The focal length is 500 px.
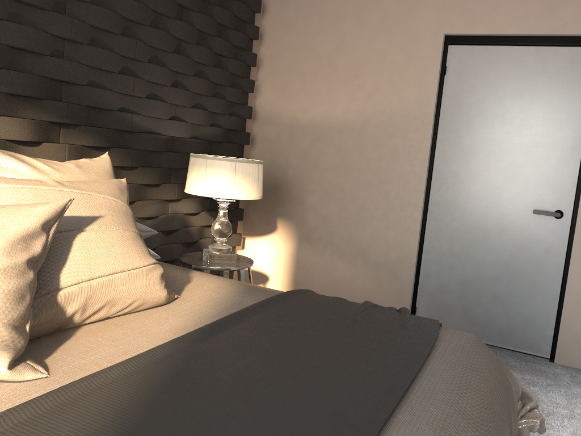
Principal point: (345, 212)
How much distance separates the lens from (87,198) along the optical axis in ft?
5.01

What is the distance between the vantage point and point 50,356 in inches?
48.0

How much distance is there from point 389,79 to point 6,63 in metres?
2.31

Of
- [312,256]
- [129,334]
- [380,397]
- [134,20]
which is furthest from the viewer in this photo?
[312,256]

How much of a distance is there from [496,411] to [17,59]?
7.75 feet

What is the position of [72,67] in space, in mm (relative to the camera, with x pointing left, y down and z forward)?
(1308, -700, 2398)

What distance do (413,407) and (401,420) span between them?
0.08 m

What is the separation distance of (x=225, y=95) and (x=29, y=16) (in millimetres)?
1466

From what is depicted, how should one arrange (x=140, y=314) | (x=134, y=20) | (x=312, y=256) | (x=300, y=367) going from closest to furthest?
(x=300, y=367)
(x=140, y=314)
(x=134, y=20)
(x=312, y=256)

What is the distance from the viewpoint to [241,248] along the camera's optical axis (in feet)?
13.7

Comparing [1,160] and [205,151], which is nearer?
[1,160]

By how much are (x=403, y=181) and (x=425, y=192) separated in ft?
0.56

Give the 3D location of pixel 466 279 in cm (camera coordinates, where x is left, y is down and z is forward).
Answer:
(-85, 47, 351)

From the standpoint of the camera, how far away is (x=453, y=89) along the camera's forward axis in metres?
3.47

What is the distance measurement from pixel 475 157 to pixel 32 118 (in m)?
2.60

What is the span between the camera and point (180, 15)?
10.1 ft

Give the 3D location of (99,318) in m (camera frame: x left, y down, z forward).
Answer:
(0.72, 0.31, 1.46)

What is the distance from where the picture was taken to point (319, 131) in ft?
12.6

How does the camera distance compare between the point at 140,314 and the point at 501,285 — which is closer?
the point at 140,314

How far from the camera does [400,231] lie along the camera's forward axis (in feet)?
11.9

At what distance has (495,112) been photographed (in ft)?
11.1

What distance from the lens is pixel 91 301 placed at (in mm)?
1396

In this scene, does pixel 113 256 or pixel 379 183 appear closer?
pixel 113 256
